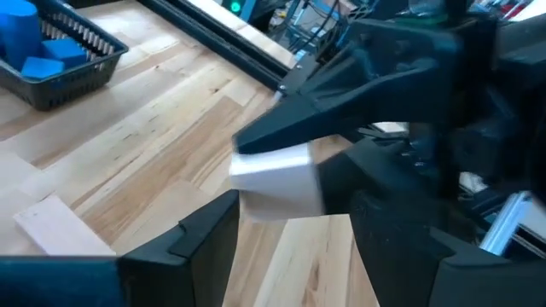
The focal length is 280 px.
sideways move needed to align with the wood block at [60, 233] (cm)? Number only. Positive means right.
-17.4

